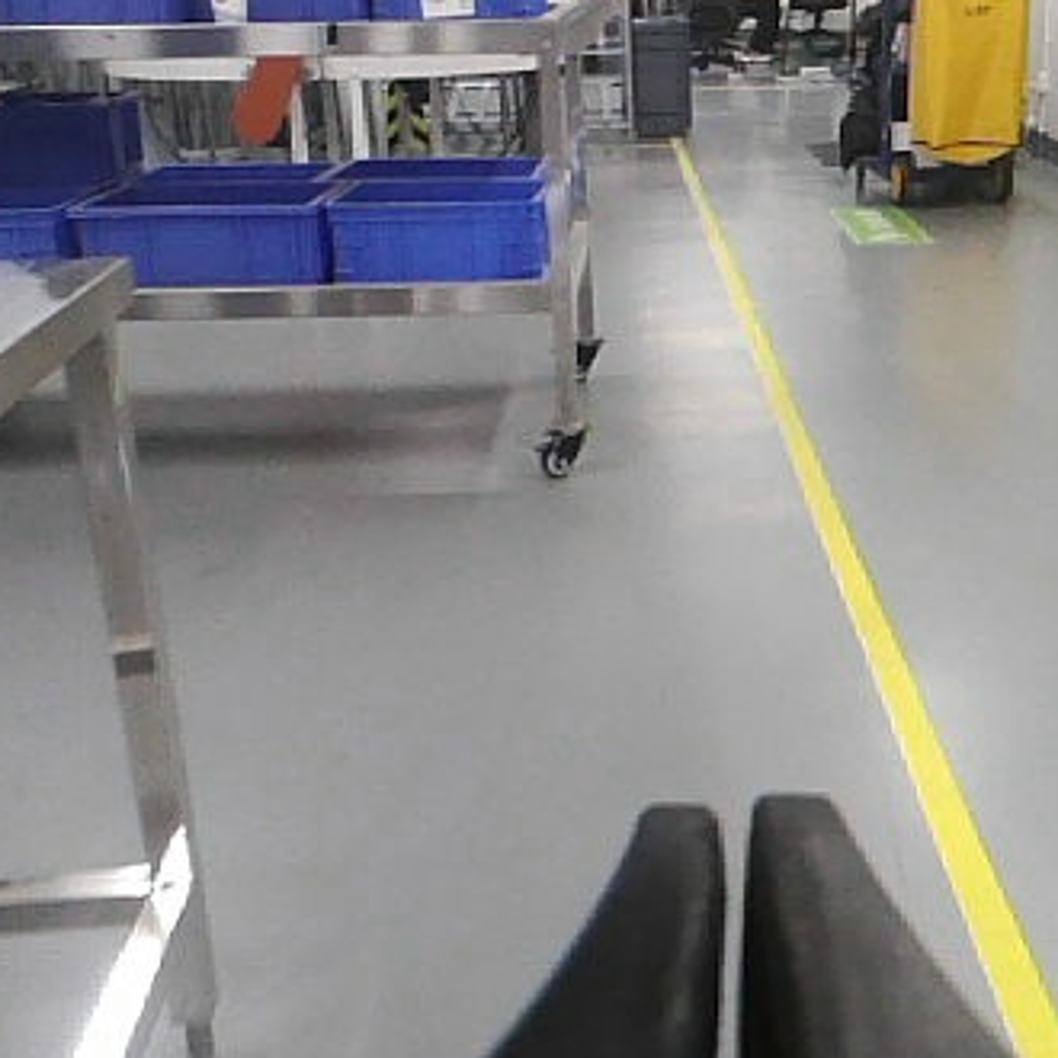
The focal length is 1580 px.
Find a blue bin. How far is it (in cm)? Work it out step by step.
Pixel: (399, 229)
Endpoints: (331, 230), (546, 230)
Apparent span = 546 - 331 = 215 px
True span ≈ 41.3 cm
Distance = focal length · true span / apparent span = 1580 · 41.3 / 215 = 303.5 cm
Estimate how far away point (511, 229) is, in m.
3.078
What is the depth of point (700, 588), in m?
2.609
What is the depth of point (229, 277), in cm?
303.9
